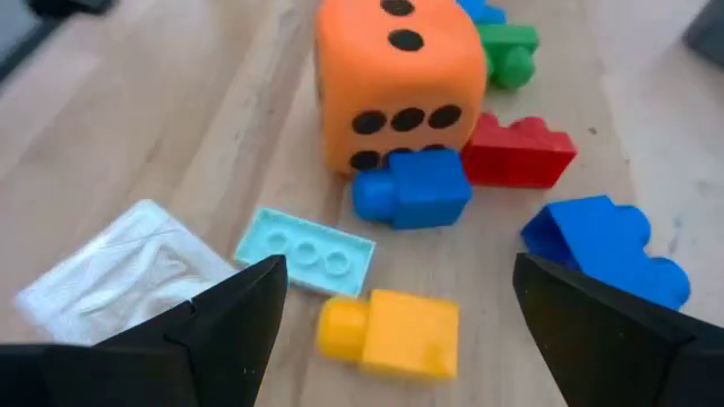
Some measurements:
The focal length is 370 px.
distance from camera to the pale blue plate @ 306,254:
18 centimetres.
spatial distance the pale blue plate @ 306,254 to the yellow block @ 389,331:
6 centimetres.
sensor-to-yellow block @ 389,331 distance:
15 centimetres.
